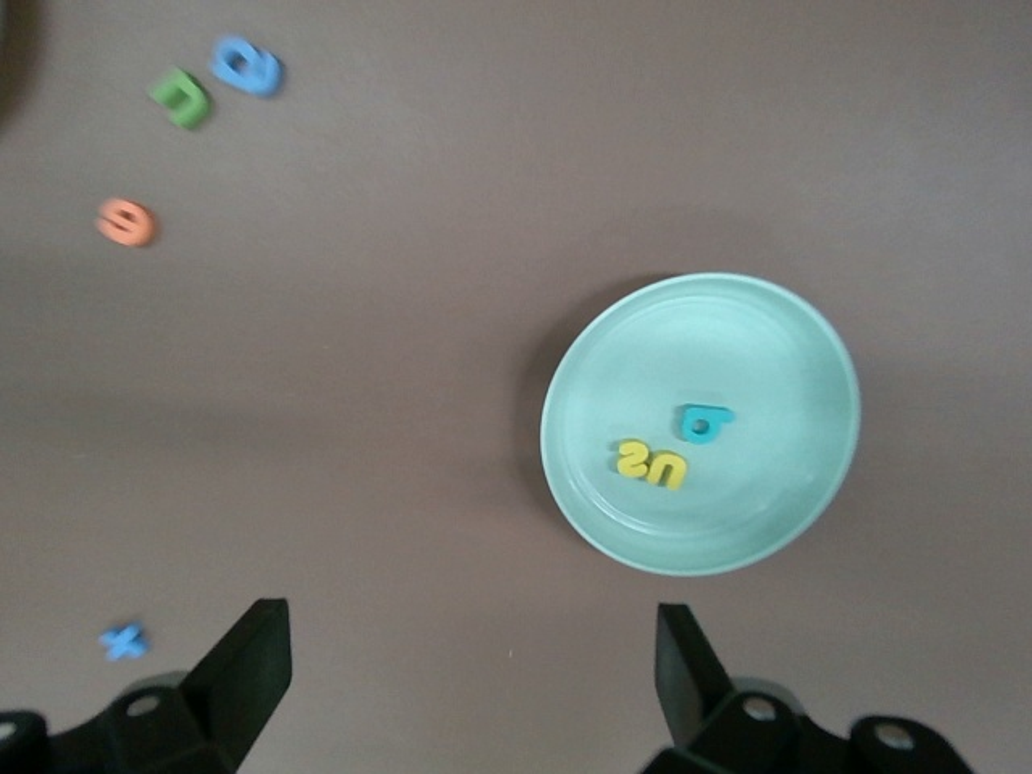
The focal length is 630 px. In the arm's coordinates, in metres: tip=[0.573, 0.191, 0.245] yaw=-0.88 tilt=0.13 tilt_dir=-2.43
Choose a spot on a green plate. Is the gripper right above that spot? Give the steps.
Green plate: pixel (758, 345)
Going straight down, the gripper lands at: (497, 389)
Error right in the image ≈ 0.164 m
Error up in the image ≈ 0.028 m
Image right, in the arm's axes = (cos(yaw), sin(yaw)) = (cos(-0.88), sin(-0.88)) = (0.637, -0.771)
Image up, in the arm's axes = (-sin(yaw), cos(yaw)) = (0.771, 0.637)
Move = error right × image right + error up × image up = 0.164 × (0.637, -0.771) + 0.028 × (0.771, 0.637) = (0.126, -0.109) m
Target = tip + move = (0.573, 0.191) + (0.126, -0.109) = (0.699, 0.082) m
Distance to move = √(0.126² + (-0.109)²) = 0.167 m
Lined up (within 0.02 m)? 0.167 ≥ 0.02, so no
